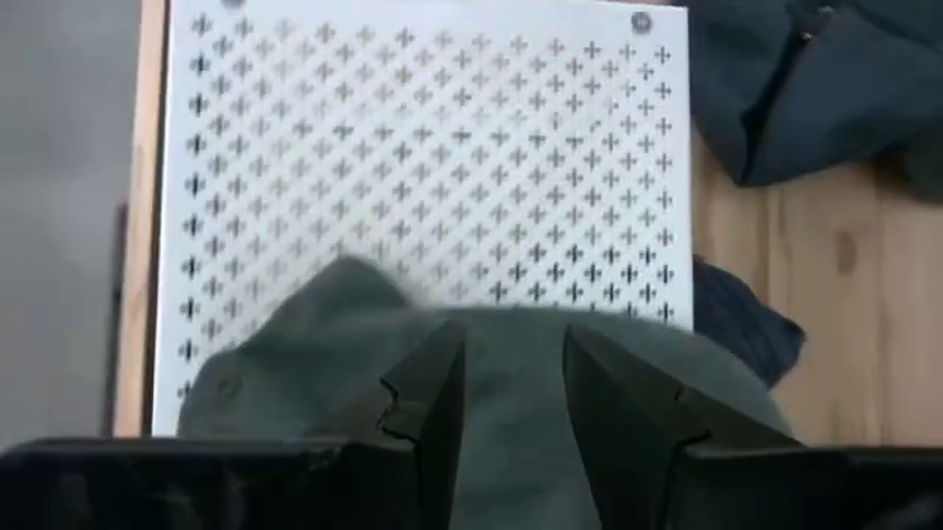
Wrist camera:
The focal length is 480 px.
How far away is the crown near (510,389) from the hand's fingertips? roughly 80 millimeters
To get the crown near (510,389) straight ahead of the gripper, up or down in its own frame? down
